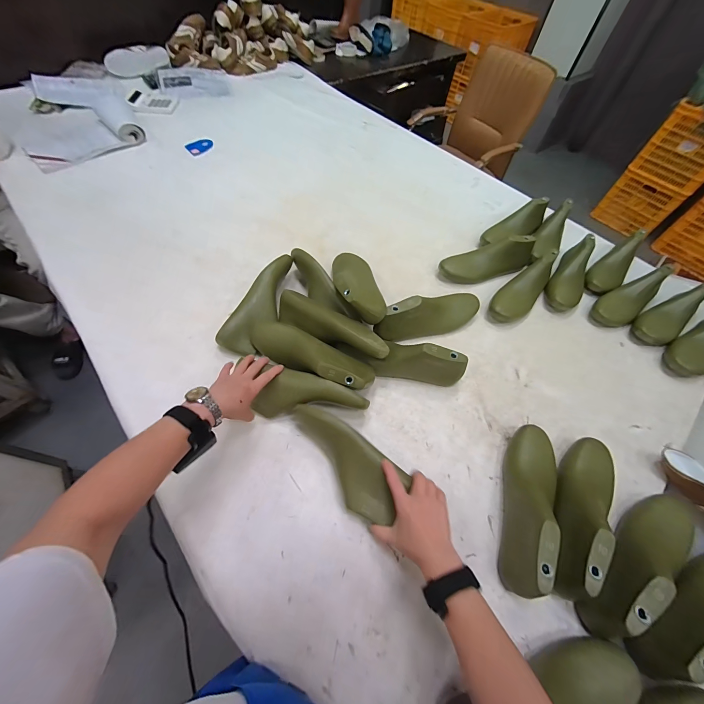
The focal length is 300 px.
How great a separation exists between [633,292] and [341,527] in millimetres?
905

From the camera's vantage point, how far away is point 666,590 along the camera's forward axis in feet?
1.291

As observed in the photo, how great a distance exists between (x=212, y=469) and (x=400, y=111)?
7.502ft

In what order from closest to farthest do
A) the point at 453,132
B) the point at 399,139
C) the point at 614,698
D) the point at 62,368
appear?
the point at 614,698 → the point at 399,139 → the point at 62,368 → the point at 453,132

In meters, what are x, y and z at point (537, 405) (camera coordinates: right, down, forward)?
(0.390, 0.113, 0.627)

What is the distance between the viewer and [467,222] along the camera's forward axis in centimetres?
94.9

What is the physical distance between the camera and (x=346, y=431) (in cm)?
51.3

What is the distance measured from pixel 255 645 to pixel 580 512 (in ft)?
1.681

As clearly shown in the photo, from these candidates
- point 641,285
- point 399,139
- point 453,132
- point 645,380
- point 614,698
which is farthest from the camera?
point 453,132

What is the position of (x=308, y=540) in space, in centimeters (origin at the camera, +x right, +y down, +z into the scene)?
(-7.0, 30.3, 47.9)

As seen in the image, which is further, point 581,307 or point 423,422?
point 581,307

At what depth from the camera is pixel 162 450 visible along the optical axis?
360 mm

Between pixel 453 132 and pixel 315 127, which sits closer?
pixel 315 127

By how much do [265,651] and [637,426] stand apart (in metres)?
0.793

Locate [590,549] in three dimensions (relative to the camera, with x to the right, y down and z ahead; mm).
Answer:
(338, 279, 422)

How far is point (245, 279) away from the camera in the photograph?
0.775 meters

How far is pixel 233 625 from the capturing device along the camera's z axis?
1.378 ft

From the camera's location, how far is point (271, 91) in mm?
1366

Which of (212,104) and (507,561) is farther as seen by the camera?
(212,104)

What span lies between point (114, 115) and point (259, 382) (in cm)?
125.7

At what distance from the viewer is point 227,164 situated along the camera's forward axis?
3.415ft

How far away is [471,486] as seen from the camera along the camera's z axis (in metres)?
0.539

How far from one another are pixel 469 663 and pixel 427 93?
2.492 metres
